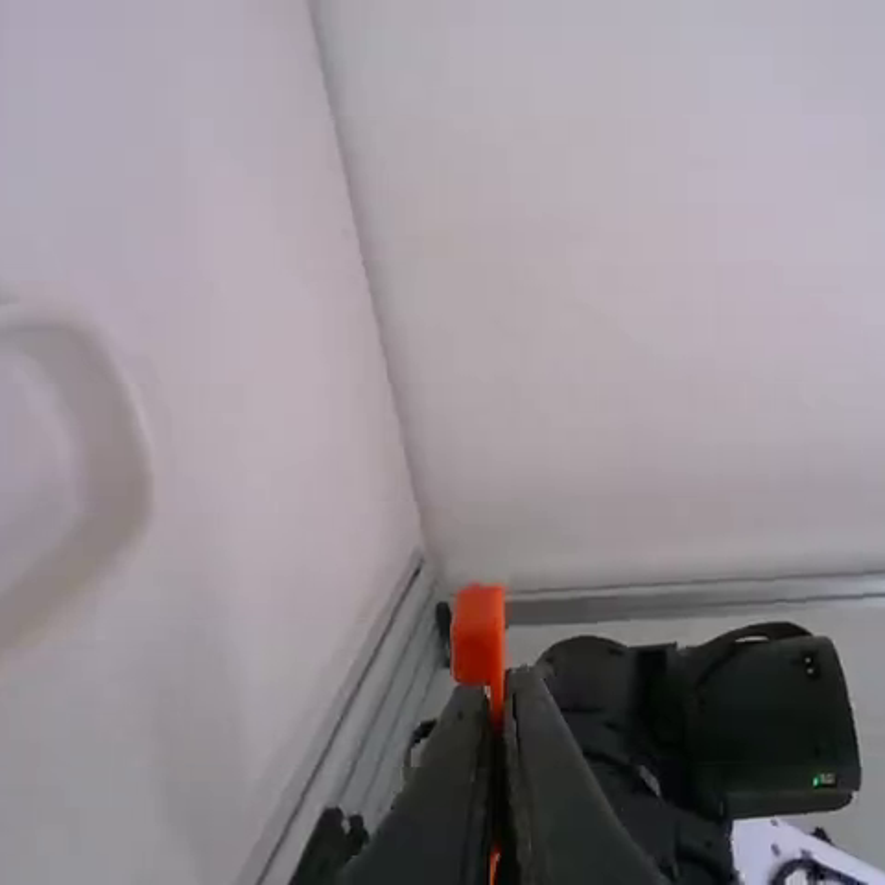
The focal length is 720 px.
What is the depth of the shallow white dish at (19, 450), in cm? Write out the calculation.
Real span ≈ 15.7 cm
Edges: (20, 306), (20, 649)
Span in the image = 649 - 306 = 343 px
Depth = focal length × real span / span in the image = 720 × 15.7 / 343 = 33.0 cm
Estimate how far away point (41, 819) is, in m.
0.359
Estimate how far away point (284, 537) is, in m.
0.628
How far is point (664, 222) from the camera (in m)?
0.811
